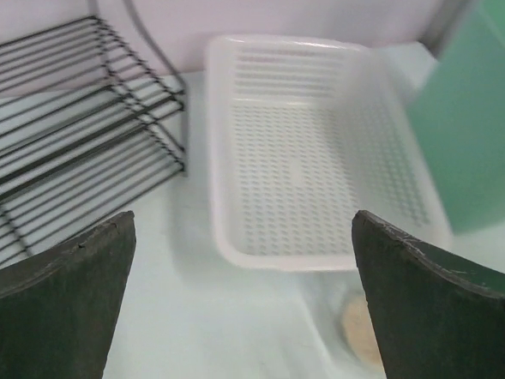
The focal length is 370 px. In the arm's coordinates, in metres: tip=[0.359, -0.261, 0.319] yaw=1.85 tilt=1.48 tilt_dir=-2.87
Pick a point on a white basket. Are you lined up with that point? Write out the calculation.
White basket: at (315, 159)
Spot straight below the gripper: (203, 351)
Error right in the picture: about 0.152 m
Error up in the picture: about 0.269 m
Picture right, in the arm's axes = (cos(yaw), sin(yaw)) = (cos(1.85), sin(1.85)) = (-0.276, 0.961)
Picture up, in the arm's axes = (-sin(yaw), cos(yaw)) = (-0.961, -0.276)
Move = error right * picture right + error up * picture up = 0.152 * (-0.276, 0.961) + 0.269 * (-0.961, -0.276) = (-0.300, 0.072) m
Goal = tip + move = (0.359, -0.261) + (-0.300, 0.072) = (0.059, -0.189) m
Distance to move = sqrt((-0.300)^2 + 0.072^2) = 0.309 m
Lined up (within 0.02 m)? 0.309 >= 0.02, so no
